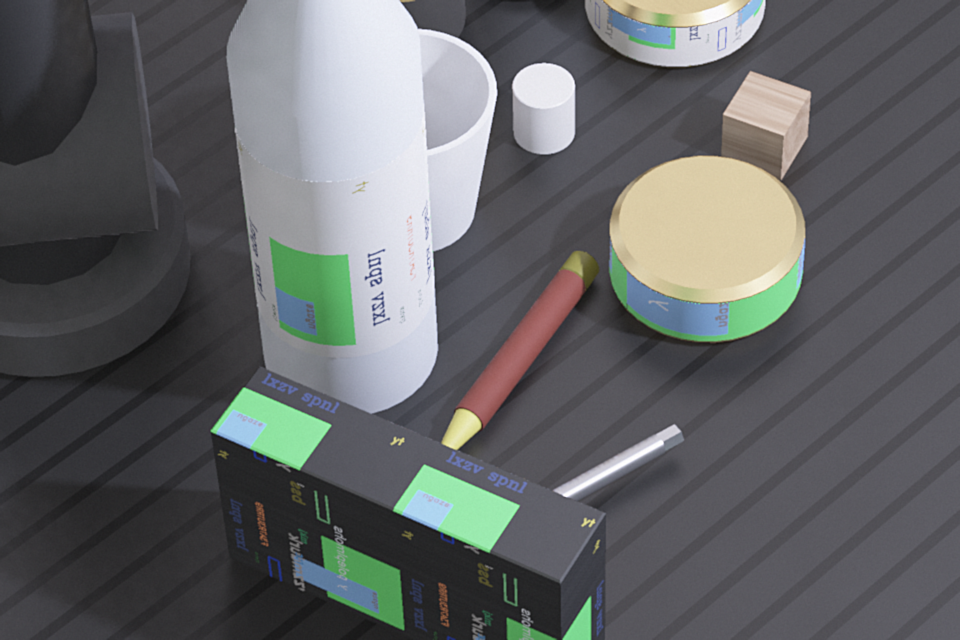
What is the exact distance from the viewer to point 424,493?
123.7 centimetres

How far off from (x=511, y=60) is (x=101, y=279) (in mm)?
242

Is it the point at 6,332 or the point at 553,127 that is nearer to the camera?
the point at 6,332

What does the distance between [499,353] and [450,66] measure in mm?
135

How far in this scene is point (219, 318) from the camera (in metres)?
1.41

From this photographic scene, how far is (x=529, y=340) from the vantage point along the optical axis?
1.38 metres

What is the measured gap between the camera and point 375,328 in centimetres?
133.2

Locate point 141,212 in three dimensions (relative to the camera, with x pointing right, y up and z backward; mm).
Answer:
(-141, 45, -1337)

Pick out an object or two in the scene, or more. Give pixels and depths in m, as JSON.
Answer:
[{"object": "box", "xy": [402, 523], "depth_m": 1.237}, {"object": "block", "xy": [766, 124], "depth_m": 1.435}]

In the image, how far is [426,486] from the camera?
1.24 m

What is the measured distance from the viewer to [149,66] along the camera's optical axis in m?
1.51

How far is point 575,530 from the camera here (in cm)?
122.4

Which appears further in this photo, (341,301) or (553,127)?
(553,127)

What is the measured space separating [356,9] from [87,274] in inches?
9.02

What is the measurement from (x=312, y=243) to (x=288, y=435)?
0.08 metres

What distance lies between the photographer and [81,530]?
1338 mm

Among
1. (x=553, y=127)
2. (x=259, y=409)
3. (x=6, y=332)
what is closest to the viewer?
(x=259, y=409)

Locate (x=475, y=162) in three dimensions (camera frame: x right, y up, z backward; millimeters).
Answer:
(-2, 69, -1395)
